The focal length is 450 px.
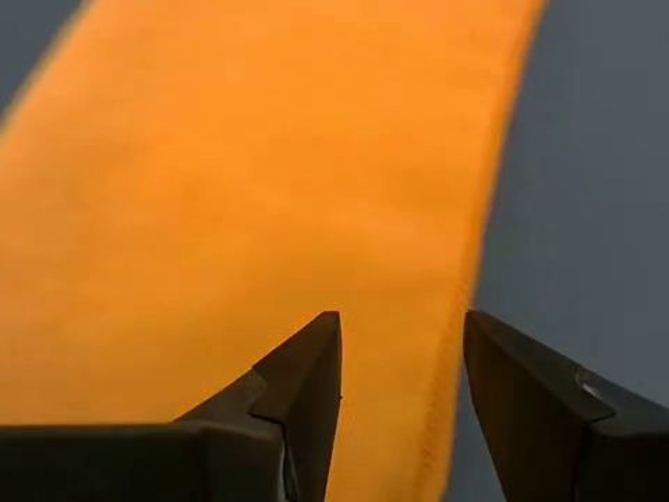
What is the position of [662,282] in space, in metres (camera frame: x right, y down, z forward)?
(0.148, 0.014, 0.193)

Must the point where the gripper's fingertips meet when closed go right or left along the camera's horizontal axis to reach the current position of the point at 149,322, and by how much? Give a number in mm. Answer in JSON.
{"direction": "left", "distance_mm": 71}

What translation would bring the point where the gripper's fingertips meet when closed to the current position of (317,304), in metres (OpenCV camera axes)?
(-0.022, -0.003, 0.038)

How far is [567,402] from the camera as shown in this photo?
2.42 inches

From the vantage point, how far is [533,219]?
0.185 m

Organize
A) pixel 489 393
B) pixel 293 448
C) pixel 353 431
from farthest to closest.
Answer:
1. pixel 353 431
2. pixel 489 393
3. pixel 293 448

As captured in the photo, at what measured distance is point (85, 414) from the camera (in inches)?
5.07

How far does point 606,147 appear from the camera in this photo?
210mm

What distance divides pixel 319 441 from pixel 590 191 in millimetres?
178

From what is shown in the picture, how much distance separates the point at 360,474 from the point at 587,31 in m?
0.242

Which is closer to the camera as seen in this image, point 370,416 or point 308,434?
point 308,434

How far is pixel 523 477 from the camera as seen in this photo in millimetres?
74

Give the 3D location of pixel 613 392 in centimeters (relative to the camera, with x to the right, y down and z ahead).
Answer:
(4.1, 2.1, 6.4)

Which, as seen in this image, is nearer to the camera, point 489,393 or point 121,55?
point 489,393

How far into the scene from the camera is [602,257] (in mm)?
188

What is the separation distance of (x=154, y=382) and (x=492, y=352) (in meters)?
0.097

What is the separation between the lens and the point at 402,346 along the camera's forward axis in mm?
146

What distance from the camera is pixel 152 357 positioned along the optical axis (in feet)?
0.440

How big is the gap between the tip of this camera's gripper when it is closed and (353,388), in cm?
3.8

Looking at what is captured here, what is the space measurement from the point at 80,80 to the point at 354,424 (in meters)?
0.144

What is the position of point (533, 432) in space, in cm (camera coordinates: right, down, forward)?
(3.2, 2.9, 7.0)

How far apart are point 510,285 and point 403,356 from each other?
0.189 feet

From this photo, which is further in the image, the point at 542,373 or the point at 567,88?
the point at 567,88

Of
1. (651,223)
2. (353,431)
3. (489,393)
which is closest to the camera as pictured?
(489,393)

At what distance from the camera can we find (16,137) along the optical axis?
0.146 meters

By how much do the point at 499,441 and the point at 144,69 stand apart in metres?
0.160

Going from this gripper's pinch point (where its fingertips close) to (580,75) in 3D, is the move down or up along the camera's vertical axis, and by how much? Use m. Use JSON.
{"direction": "up", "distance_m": 0.108}
